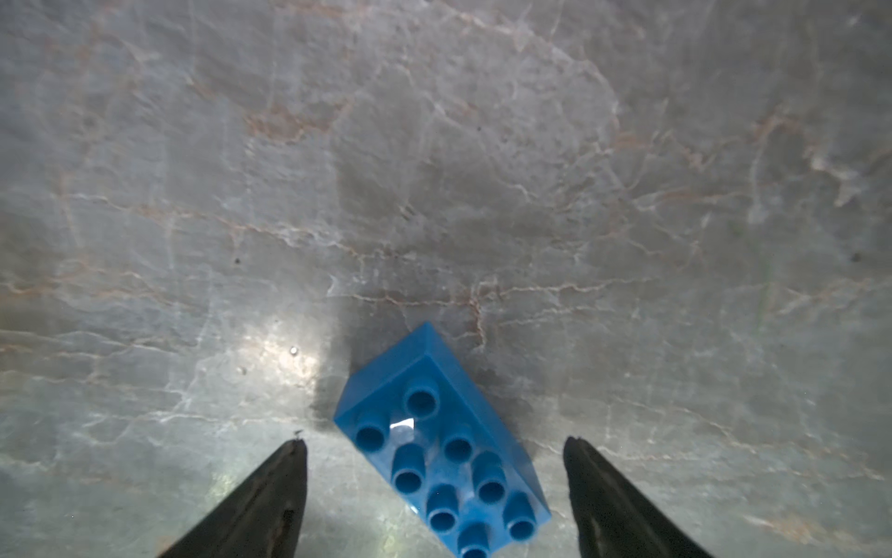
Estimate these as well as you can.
fingertips to the blue oblong lego brick @ 442,454, full move in tool frame pls
Reply in plain English.
Answer: Looks like 0.001 meters to the right, 0.012 meters up and 0.007 meters back.
